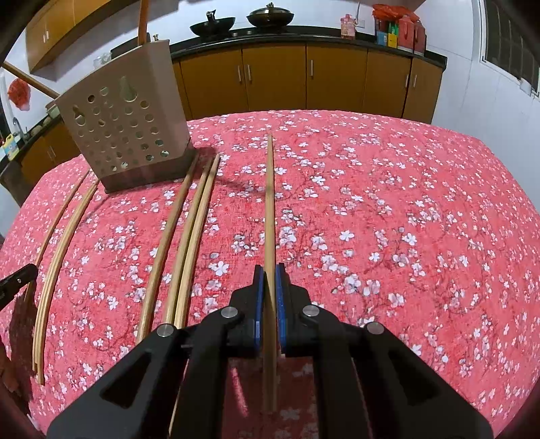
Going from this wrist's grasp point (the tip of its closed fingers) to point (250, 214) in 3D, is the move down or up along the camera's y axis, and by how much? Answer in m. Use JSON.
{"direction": "up", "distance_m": 0.040}

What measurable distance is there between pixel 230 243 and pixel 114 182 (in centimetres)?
17.8

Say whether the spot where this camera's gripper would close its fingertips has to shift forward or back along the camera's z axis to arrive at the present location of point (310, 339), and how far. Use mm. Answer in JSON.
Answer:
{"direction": "back", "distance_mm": 65}

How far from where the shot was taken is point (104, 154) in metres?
0.167

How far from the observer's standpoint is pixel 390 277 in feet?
0.400

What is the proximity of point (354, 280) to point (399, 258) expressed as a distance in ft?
0.139

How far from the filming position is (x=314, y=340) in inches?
2.50

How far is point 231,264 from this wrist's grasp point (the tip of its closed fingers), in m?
0.029

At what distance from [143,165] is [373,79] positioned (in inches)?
58.74

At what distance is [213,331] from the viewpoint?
0.065 metres

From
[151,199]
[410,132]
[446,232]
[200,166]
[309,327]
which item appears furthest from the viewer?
[410,132]

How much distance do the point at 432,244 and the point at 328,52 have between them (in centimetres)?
132.8

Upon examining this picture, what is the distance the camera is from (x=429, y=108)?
3.804 ft

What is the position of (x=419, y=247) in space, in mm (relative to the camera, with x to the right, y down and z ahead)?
(119, 22, 134)

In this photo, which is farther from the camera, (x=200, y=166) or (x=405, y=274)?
(x=200, y=166)

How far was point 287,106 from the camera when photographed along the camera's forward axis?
1.217m

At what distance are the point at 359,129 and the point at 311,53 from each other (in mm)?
1106

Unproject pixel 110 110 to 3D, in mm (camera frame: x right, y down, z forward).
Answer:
(-148, -101, 131)

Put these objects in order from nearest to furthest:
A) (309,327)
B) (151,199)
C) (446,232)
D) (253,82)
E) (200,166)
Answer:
(309,327)
(446,232)
(151,199)
(200,166)
(253,82)

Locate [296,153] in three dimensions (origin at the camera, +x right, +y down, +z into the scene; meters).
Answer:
(0.030, -0.073, 0.222)

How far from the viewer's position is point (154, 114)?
0.490 feet

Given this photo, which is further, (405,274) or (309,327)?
(405,274)

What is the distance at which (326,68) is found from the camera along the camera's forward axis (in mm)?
1012

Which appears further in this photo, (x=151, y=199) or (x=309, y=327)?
(x=151, y=199)

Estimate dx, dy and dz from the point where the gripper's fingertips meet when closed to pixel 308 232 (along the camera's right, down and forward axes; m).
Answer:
(0.028, -0.027, 0.023)

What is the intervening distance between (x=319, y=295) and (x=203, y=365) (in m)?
0.087

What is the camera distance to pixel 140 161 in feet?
0.607
